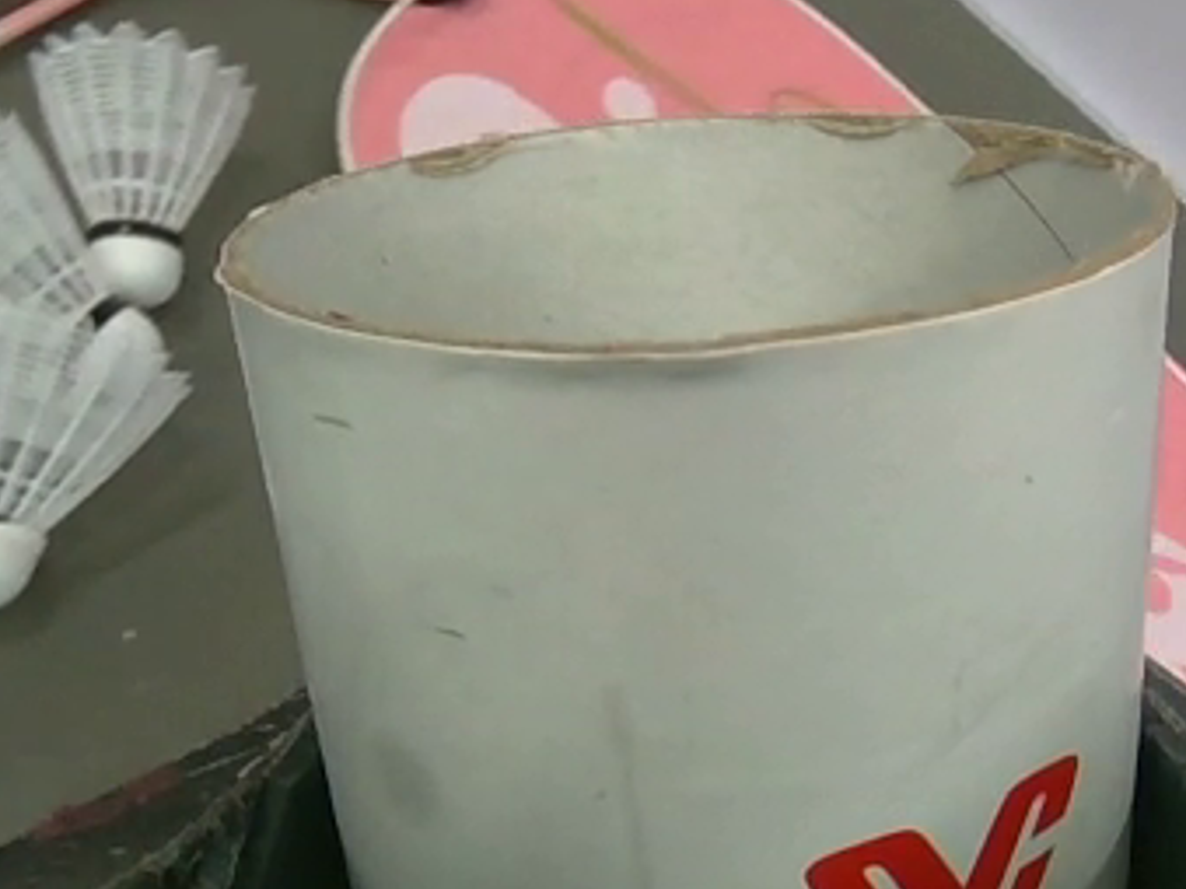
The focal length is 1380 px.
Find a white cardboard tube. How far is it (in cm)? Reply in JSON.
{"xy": [690, 491], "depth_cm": 7.4}
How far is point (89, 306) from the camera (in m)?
0.390
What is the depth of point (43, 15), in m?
0.460
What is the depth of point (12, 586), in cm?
35.5
